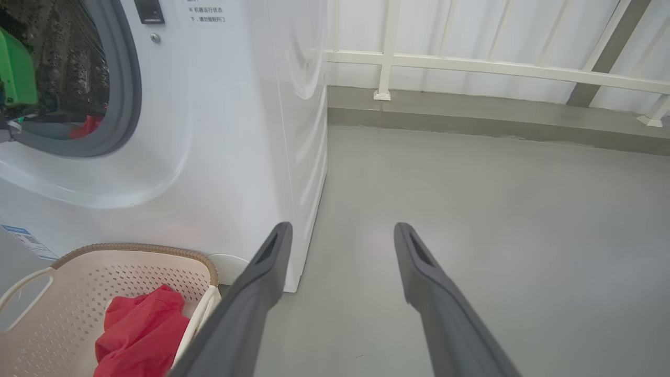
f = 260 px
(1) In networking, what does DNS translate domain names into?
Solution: IP addresses
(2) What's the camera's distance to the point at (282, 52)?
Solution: 255 mm.
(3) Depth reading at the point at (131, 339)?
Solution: 319 mm.
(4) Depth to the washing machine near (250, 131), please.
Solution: 247 mm.
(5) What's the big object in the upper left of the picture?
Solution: It's a front-loading washing machine.
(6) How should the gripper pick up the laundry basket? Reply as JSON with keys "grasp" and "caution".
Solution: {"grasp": "close the fingers on the rim or a handle", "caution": "keep it level so the contents don't spill"}
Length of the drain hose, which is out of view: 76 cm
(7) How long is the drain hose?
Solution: The drain hose is 76 cm long.
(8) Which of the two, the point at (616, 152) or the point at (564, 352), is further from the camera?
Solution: The point at (616, 152).
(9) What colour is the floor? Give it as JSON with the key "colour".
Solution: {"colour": "grey"}
